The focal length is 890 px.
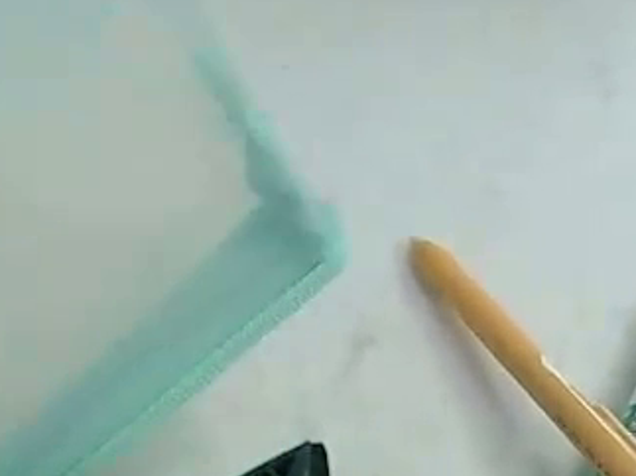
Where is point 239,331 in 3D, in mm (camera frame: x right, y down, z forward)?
(-24, 28, 270)

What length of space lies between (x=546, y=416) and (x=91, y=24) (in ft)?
0.754

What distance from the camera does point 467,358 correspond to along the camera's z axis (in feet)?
0.862

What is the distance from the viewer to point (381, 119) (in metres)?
0.333

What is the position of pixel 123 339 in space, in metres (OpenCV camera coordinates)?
(-0.059, 0.031, 0.269)

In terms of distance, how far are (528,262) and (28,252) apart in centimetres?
16.1

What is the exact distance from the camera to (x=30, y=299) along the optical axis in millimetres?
278

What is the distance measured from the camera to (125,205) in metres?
0.303

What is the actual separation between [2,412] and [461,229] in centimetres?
15.4

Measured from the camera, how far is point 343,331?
0.268 metres

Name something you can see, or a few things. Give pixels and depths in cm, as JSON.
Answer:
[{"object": "yellow pen", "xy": [570, 412], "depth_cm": 22.7}]

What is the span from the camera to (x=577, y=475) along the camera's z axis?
238mm

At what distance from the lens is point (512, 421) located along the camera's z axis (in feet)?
0.817

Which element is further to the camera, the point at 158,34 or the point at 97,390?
the point at 158,34

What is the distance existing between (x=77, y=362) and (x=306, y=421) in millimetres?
71

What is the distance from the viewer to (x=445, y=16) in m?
0.376
